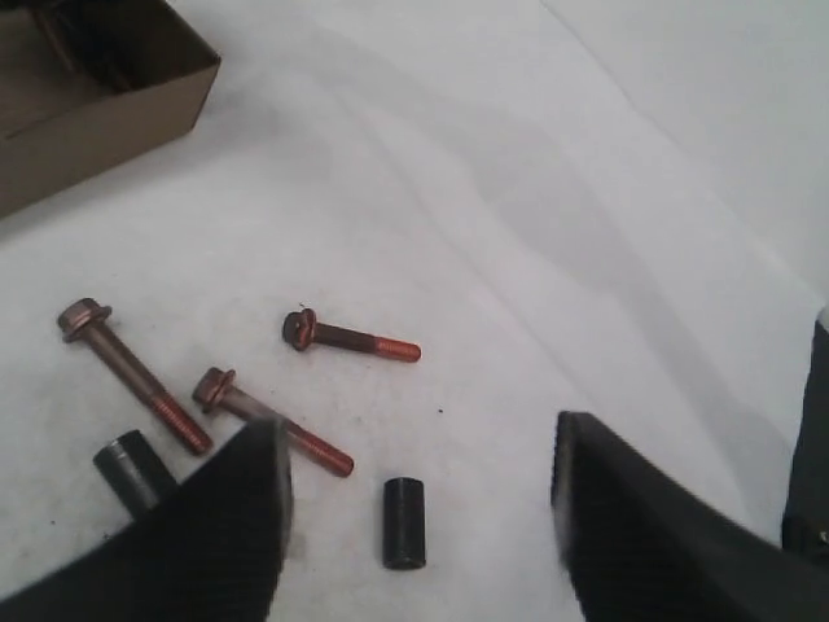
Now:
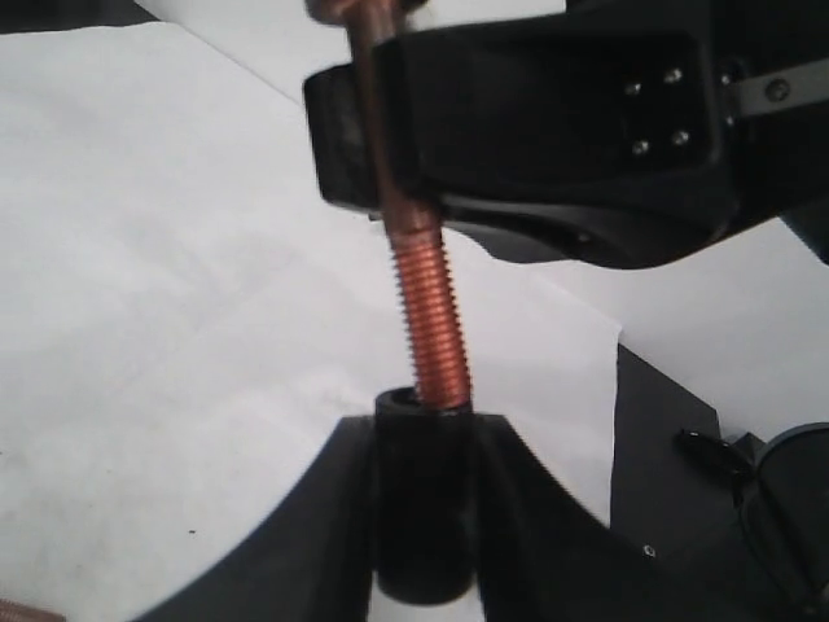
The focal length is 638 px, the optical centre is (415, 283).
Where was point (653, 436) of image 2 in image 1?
out of view
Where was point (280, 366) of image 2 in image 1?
[501, 271]
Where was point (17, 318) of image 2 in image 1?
[299, 179]
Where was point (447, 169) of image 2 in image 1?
moved
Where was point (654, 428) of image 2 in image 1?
out of view
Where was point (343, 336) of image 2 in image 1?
[556, 254]
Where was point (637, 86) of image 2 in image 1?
moved
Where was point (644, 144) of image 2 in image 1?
moved
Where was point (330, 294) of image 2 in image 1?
[548, 209]
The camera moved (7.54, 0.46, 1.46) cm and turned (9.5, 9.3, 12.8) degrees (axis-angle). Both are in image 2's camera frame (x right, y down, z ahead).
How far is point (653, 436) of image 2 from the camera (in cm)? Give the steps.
In image 1: out of view, so can't triangulate
Depth ≈ 52.7 cm
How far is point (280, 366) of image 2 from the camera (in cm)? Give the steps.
In image 1: (501, 271)
Lens distortion: small
Without the rotation = (501, 271) rotated by (-9.5, -9.3, -12.8) degrees = (405, 369)
Shift in x = 405 − 280 = 125 px
Pixels from centre = 405 − 415 = -10 px
Depth = (focal length × move right − pixels from centre × move ahead) ÷ shift = (638 × 7.54 − (-10) × 1.46) ÷ 125 = (4810.52 − (-14.6)) ÷ 125 = 4825.12 ÷ 125 = 38.6 cm
